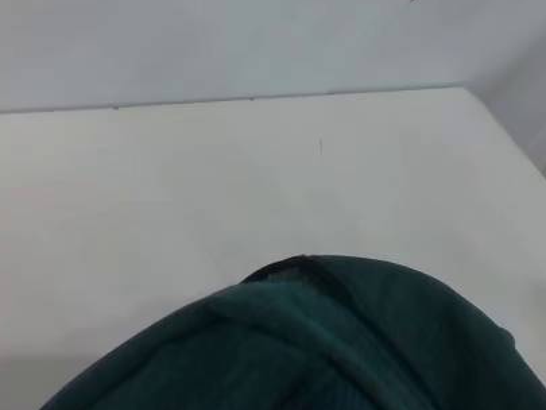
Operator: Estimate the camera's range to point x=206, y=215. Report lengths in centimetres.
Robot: 49.6
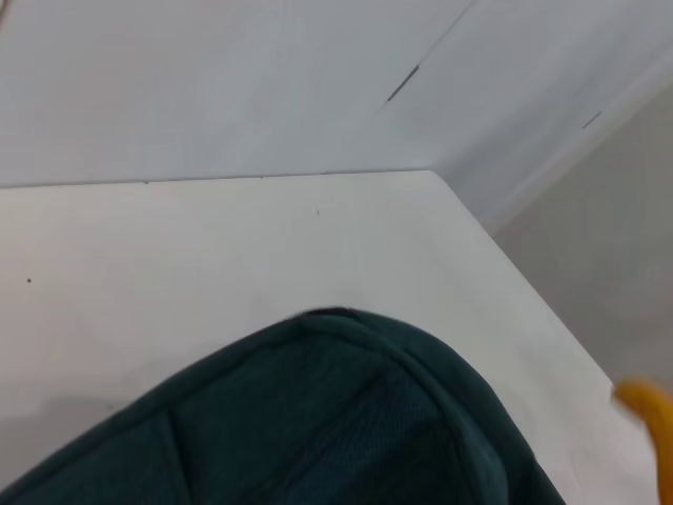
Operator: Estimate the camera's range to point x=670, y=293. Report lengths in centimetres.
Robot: 144.5
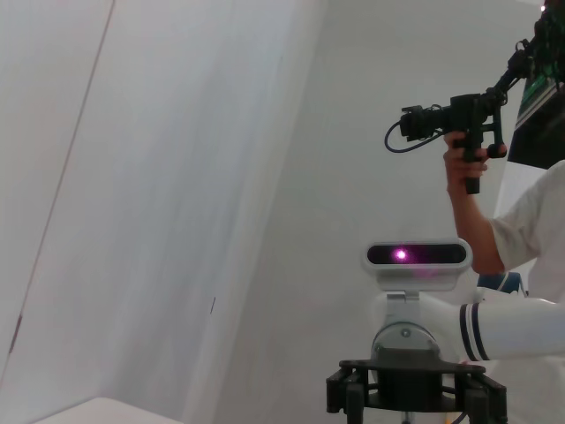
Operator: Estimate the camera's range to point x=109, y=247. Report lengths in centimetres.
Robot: 72.3
